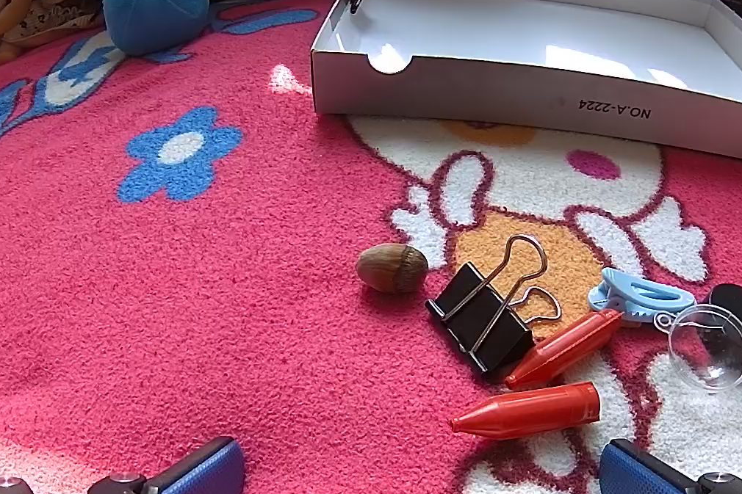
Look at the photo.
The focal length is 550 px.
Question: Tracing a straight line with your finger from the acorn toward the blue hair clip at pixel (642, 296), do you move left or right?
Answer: Right.

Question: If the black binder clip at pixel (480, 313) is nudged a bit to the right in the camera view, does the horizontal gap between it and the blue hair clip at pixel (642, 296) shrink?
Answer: Yes.

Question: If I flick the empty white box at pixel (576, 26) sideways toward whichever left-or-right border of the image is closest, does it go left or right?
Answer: Right.

